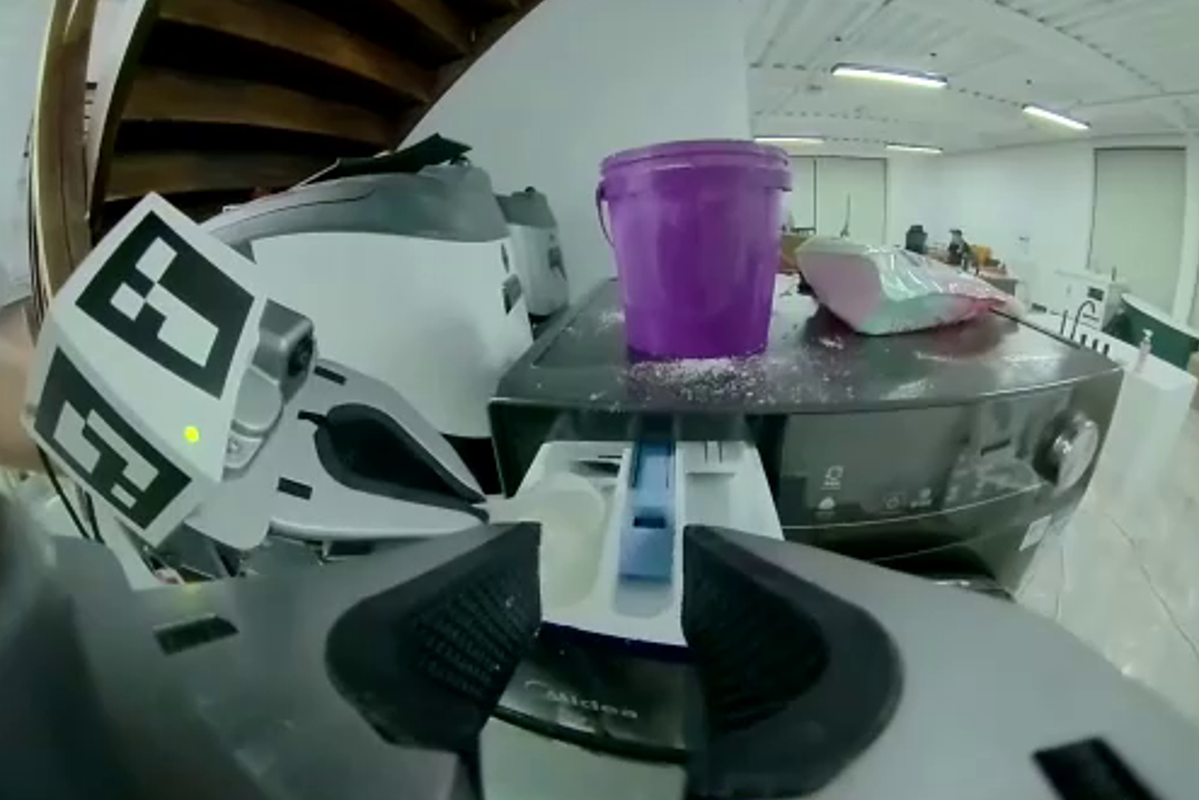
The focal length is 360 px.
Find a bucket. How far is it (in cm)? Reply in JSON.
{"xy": [691, 226], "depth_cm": 25.5}
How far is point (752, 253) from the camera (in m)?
0.27
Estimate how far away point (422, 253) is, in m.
0.42
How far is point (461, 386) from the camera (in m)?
0.48
